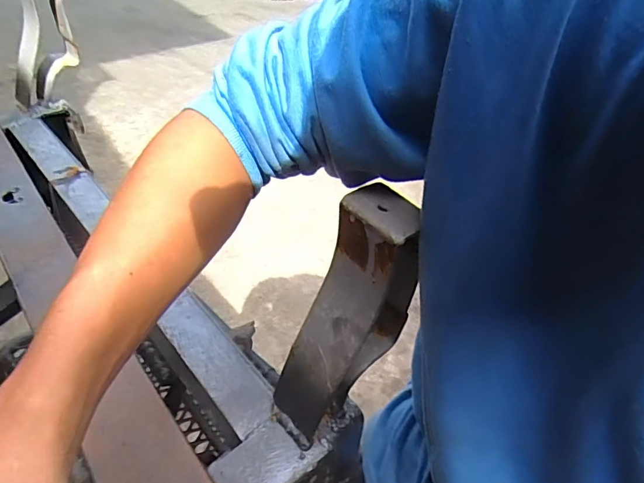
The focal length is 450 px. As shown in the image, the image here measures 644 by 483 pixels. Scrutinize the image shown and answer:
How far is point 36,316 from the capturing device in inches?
18.30

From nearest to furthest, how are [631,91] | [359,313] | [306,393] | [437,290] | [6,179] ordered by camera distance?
[631,91]
[437,290]
[359,313]
[306,393]
[6,179]

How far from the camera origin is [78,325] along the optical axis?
19.0cm

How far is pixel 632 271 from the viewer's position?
18.7 cm

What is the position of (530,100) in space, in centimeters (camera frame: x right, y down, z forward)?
(8.9, -6.0, 19.1)

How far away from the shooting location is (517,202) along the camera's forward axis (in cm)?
20.8

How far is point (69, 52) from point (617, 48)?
79.7 centimetres

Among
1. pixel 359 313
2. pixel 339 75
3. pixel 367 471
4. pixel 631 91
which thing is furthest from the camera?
pixel 367 471

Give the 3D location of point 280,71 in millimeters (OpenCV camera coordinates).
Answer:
(-23, -95, 251)

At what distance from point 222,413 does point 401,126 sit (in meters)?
0.275

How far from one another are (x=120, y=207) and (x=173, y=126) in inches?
2.35

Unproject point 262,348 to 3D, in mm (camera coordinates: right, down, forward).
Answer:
(-214, 382, 1612)

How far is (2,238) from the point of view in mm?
525

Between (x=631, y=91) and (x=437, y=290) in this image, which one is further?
(x=437, y=290)

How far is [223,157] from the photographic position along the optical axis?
26.5 cm

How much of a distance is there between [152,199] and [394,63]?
14.3cm

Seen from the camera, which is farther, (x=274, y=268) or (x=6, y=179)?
(x=274, y=268)

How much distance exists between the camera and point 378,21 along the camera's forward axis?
0.227m

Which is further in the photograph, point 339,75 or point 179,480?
point 179,480

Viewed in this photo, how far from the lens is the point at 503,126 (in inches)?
7.90

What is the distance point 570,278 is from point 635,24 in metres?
0.104

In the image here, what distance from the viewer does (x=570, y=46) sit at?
7.00 inches

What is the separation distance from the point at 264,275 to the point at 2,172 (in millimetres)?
1225
